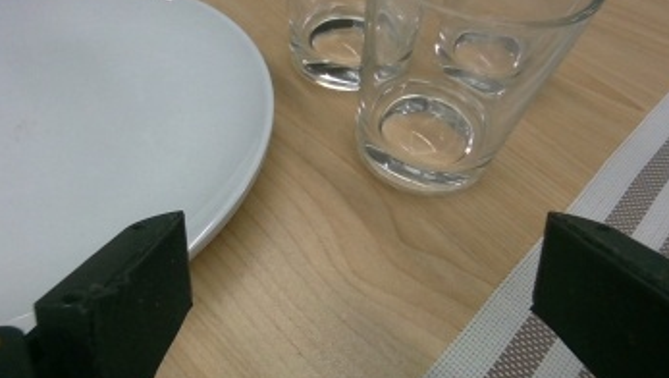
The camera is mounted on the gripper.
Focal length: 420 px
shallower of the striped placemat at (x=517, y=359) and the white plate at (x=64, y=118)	the striped placemat
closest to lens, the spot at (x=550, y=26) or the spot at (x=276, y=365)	the spot at (x=550, y=26)
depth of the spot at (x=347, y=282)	155 mm
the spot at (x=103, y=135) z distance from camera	181 mm
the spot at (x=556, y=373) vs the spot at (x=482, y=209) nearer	the spot at (x=556, y=373)
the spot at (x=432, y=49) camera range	126 mm
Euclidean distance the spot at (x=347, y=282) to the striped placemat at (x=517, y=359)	64 mm
